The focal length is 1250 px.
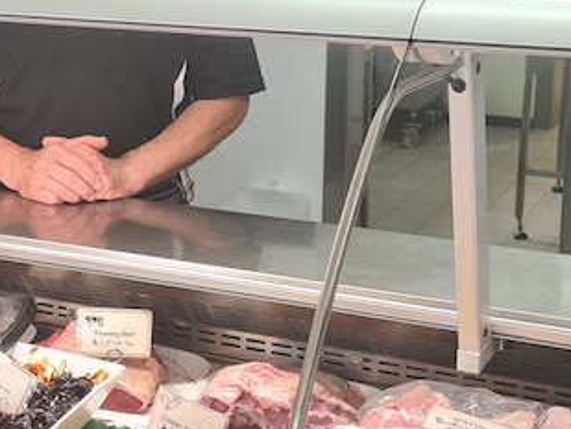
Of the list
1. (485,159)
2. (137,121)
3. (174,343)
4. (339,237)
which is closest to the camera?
(339,237)

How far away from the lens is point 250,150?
10.0 feet

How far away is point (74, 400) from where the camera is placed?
235 centimetres

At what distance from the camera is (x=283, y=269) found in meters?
2.44

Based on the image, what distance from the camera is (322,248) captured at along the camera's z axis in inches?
102

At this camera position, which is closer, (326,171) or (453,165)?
(453,165)

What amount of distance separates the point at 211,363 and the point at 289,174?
643 millimetres

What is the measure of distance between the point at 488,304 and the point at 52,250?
0.92 metres

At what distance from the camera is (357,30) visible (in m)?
1.84

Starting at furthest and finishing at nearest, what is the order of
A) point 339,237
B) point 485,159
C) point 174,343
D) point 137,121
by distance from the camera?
point 137,121
point 174,343
point 485,159
point 339,237

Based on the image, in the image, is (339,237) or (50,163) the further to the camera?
(50,163)

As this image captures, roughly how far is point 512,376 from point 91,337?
828 mm

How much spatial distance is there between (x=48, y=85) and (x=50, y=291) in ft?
2.34

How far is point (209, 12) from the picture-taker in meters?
1.94

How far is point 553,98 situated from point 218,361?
1744 mm

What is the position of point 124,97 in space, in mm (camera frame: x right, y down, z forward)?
(-403, -294, 3099)

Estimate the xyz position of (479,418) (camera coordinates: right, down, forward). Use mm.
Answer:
(346, 364, 2251)

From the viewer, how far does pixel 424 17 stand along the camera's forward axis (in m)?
1.81

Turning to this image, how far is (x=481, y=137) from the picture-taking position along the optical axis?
6.62 ft

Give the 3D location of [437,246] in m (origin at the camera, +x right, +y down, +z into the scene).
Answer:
(0.31, 0.06, 2.53)

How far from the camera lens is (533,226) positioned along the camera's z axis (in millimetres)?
4135

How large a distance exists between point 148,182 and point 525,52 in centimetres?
151

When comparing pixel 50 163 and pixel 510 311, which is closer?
pixel 510 311
